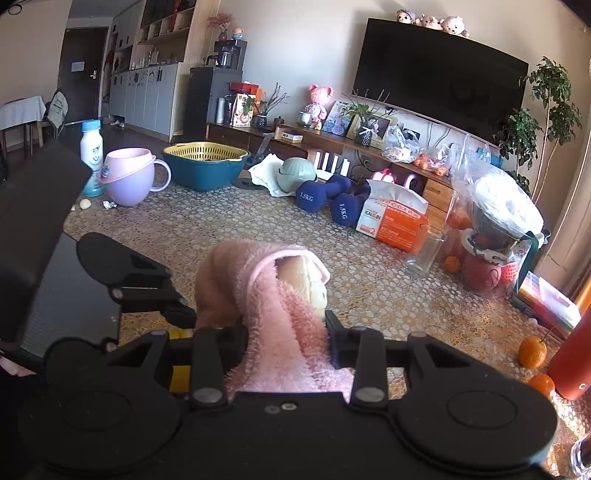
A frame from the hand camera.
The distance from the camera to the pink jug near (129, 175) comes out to 15.5 in.
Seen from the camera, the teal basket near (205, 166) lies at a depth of 19.8 in.
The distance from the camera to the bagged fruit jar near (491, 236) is 15.3 in.
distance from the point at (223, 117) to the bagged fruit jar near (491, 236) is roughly 98.1 in
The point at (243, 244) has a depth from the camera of 5.5 in.
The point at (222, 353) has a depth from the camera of 3.5 in.
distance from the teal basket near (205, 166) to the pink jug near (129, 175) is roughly 6.1 in
